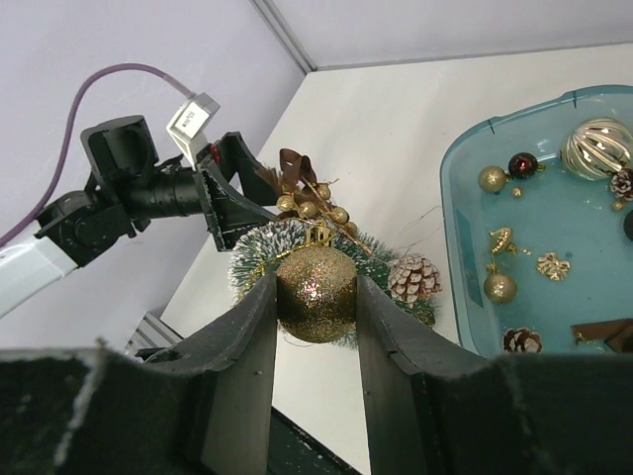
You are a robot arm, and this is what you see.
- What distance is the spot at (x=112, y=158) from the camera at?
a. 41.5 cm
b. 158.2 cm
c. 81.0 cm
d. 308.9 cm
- a
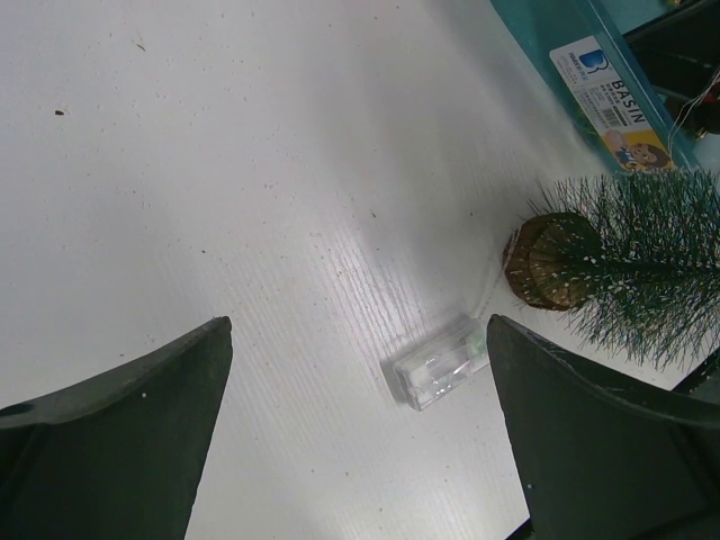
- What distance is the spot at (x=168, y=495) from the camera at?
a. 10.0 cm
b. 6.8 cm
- a
